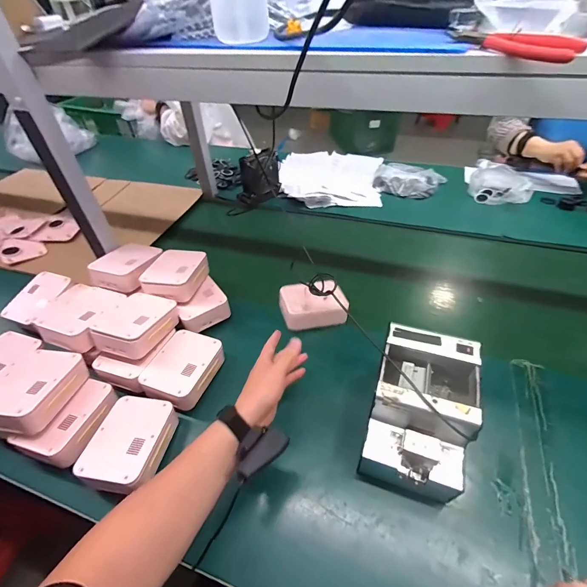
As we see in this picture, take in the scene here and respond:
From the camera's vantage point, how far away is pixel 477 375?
0.420m

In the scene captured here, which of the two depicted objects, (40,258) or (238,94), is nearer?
(238,94)

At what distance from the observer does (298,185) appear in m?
1.071

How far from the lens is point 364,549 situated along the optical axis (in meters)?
0.425

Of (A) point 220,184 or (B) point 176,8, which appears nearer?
(B) point 176,8

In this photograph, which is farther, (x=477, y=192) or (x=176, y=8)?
(x=477, y=192)

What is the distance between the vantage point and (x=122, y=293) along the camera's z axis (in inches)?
25.17

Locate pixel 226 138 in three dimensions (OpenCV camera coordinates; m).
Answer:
(-0.303, -0.696, 1.470)

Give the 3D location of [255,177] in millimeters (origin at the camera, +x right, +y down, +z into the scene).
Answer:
(-117, -354, 995)

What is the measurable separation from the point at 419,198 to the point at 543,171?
40.7 cm

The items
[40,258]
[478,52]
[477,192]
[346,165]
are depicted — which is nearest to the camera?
[478,52]

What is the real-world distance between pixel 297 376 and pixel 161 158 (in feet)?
4.617

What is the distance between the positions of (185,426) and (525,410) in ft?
1.832

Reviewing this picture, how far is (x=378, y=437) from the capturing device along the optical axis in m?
0.439

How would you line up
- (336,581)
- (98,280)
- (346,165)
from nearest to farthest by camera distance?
(336,581) → (98,280) → (346,165)

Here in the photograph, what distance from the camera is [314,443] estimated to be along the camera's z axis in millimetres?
546

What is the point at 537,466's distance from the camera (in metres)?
0.470

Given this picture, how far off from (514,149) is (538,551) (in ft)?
3.614

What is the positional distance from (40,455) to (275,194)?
2.781ft

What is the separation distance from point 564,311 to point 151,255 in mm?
1241

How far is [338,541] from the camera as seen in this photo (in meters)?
0.434

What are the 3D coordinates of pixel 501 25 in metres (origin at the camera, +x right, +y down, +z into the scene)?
(0.235, -0.303, 0.369)

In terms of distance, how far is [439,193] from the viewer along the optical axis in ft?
3.310
